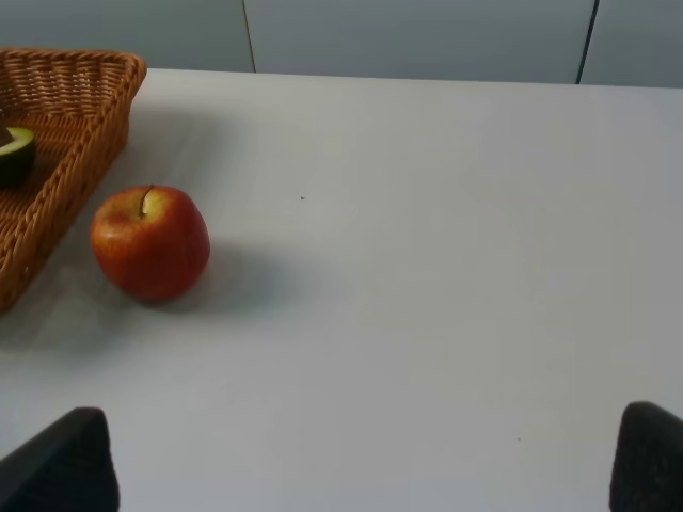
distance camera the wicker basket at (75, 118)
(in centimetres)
~62 centimetres
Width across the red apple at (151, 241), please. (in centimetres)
~8 centimetres
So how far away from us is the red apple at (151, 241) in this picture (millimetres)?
~432 millimetres
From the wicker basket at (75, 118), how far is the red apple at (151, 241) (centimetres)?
~25 centimetres
